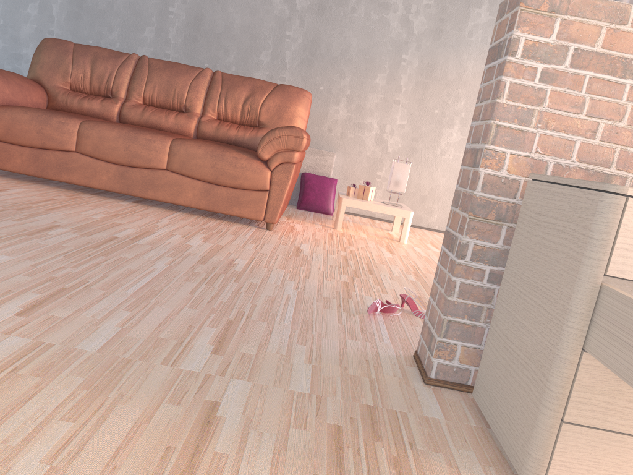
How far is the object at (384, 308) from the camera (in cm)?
207.4
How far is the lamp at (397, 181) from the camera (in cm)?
416.0
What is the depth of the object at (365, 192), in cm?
414.4
